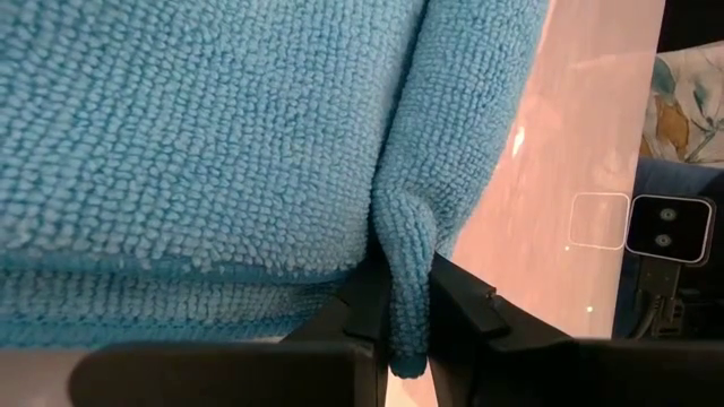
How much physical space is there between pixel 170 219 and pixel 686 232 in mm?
327

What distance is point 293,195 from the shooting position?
0.08 meters

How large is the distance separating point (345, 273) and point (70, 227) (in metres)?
0.06

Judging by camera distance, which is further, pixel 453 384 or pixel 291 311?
pixel 291 311

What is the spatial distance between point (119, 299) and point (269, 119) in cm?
4.8

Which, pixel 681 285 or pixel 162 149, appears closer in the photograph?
pixel 162 149

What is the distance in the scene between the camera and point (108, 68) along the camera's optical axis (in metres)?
0.07

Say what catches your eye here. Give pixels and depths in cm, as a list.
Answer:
- towel (226, 124): 7.8 cm

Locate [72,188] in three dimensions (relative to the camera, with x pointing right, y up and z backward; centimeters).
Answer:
(-5.0, 0.3, -6.1)

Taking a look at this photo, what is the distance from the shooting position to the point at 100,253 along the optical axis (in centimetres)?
6.3

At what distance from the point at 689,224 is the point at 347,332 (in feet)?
1.00

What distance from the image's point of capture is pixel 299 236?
3.33 inches

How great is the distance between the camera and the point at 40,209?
0.06 m

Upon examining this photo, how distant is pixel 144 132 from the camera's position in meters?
0.07

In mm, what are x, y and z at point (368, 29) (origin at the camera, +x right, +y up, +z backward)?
(1, 46, -95)

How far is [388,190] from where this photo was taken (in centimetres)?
9.7

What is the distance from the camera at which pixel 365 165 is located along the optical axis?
9.7 cm

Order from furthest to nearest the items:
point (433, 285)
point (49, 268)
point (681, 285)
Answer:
point (681, 285) → point (433, 285) → point (49, 268)
